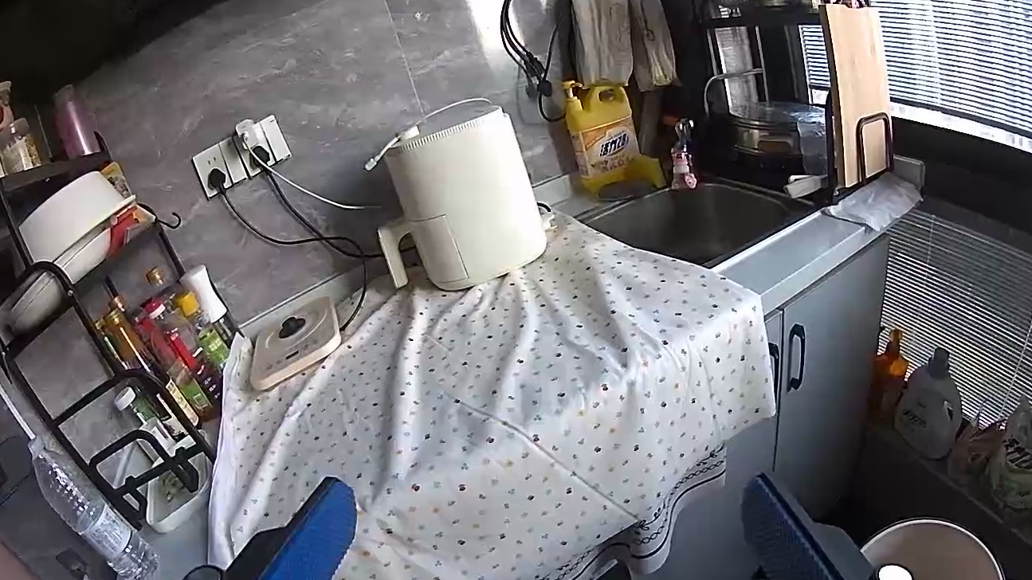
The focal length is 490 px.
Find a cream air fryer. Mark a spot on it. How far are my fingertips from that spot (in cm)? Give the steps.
Where the fingertips would meet: at (549, 472), depth ≈ 12.9 cm
Cream air fryer: at (460, 178), depth ≈ 68.1 cm
Forward = object depth - fingertip depth = 68.1 - 12.9 = 55.2 cm
Right of the fingertips ≈ -12.6 cm
Down from the fingertips ≈ -26.9 cm
Distance = √(forward² + right² + down²) = √(55.2² + (-12.6)² + (-26.9)²) = 62.7 cm
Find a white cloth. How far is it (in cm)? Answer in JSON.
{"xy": [504, 425], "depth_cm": 49.9}
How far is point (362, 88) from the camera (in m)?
0.777
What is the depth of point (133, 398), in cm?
56.7
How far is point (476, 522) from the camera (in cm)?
48.5
